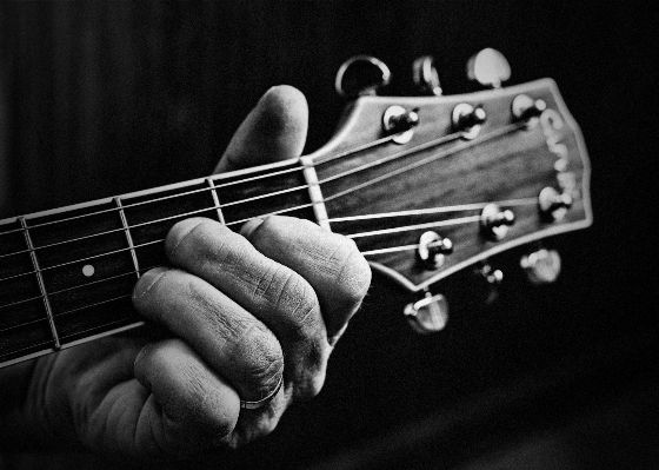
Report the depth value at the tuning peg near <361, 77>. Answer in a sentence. It's 33.7 cm away.
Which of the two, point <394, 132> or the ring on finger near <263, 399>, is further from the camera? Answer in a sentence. Point <394, 132> is the farther one.
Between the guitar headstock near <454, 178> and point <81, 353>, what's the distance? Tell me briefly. Approximately 16.3 cm.
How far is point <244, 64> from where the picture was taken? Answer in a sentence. It's roughly 38.9 cm from the lens.
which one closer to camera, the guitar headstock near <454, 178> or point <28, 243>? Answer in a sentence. Point <28, 243> is the nearer one.
